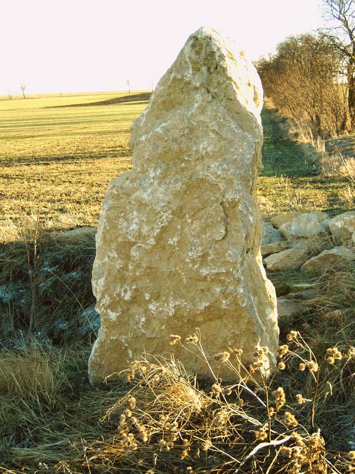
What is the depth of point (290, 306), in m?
3.66
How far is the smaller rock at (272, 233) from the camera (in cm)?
589.1
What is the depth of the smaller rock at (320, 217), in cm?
609.8
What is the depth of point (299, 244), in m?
5.34
